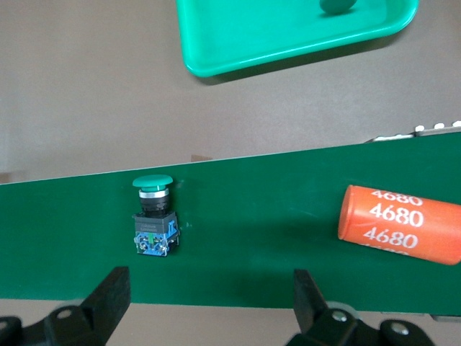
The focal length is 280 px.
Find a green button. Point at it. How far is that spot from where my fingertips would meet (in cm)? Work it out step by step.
Where the fingertips would meet: pixel (213, 275), depth ≈ 16.4 cm
Green button: pixel (149, 183), depth ≈ 27.8 cm
Ahead = object depth − fingertip depth = 27.8 − 16.4 = 11.4 cm
Right of the fingertips ≈ -7.2 cm
Down from the fingertips ≈ -5.1 cm
Distance = √(ahead² + right² + down²) = √(11.4² + (-7.2)² + (-5.1)²) = 14.4 cm
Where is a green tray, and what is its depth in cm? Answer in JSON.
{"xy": [233, 35], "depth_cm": 34.3}
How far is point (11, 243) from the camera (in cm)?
35.7
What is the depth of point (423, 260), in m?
0.233
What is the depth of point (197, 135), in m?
0.361
